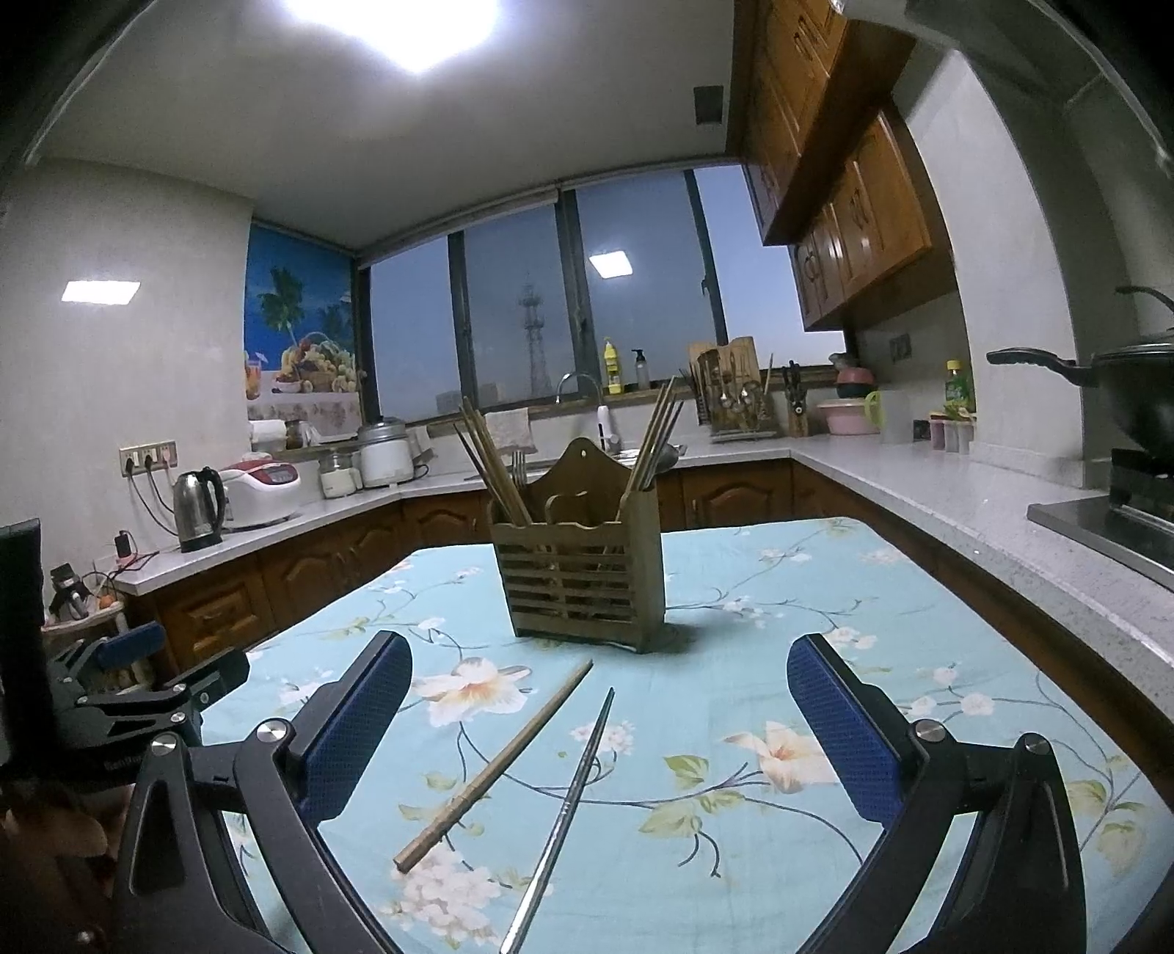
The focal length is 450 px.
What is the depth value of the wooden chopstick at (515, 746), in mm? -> 262 mm
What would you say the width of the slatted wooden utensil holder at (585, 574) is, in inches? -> 6.2 in
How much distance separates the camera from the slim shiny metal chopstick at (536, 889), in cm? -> 15.0 cm
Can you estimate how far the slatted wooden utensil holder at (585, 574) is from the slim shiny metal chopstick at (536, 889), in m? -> 0.264 m
